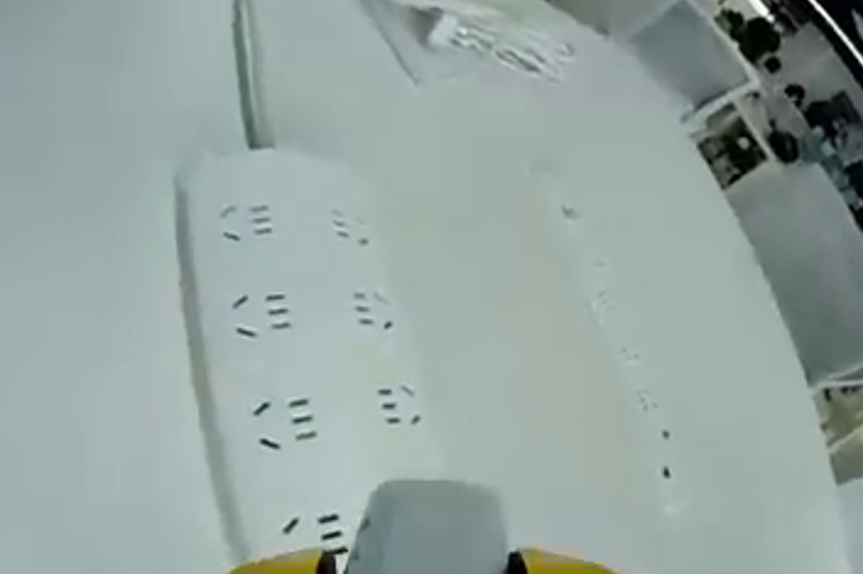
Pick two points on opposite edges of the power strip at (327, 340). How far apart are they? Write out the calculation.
True size ≈ 9.7 cm
Endpoints: (191, 370), (407, 323)
Size in the image = √((407 - 191)² + (370 - 323)²) = 221 px
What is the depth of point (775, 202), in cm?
92.8
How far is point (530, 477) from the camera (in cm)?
27.2
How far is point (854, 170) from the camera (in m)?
2.603
